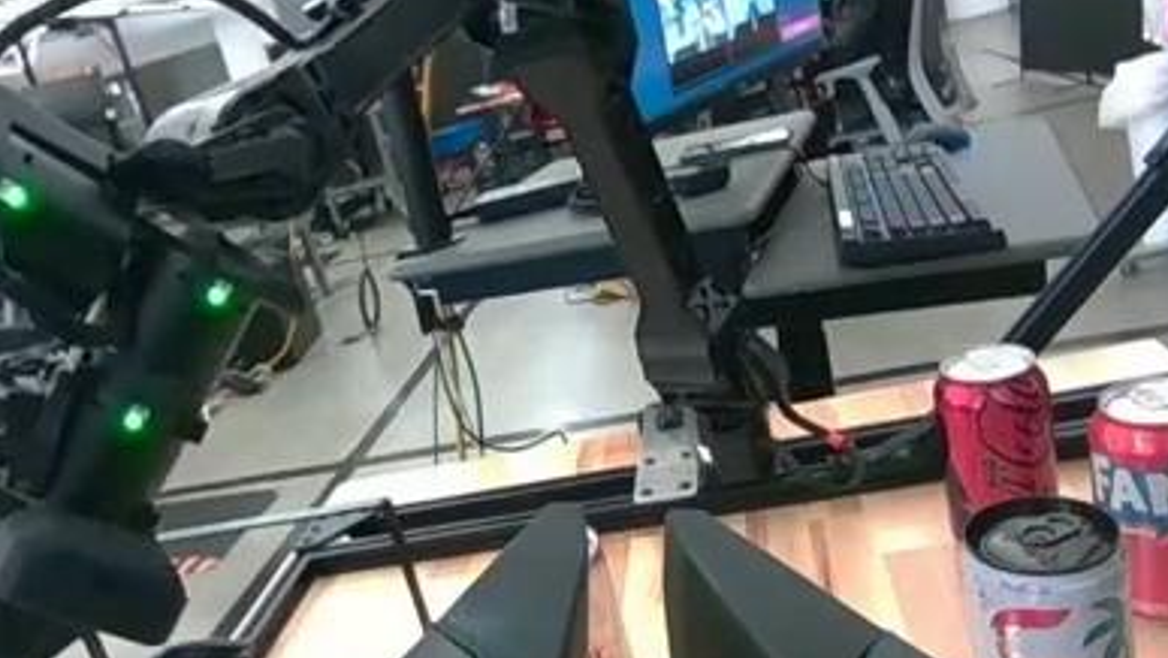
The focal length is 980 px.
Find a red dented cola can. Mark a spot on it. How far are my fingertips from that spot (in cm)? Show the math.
Where the fingertips would meet: pixel (627, 548), depth ≈ 11.0 cm
Red dented cola can: pixel (994, 393), depth ≈ 57.0 cm
Forward = object depth - fingertip depth = 57.0 - 11.0 = 46.0 cm
Right of the fingertips ≈ 25.8 cm
Down from the fingertips ≈ -0.9 cm
Straight-line distance = √(forward² + right² + down²) = √(46.0² + 25.8² + (-0.9)²) = 52.7 cm
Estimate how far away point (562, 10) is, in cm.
53.3
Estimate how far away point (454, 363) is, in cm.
139.2
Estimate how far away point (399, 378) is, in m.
3.954
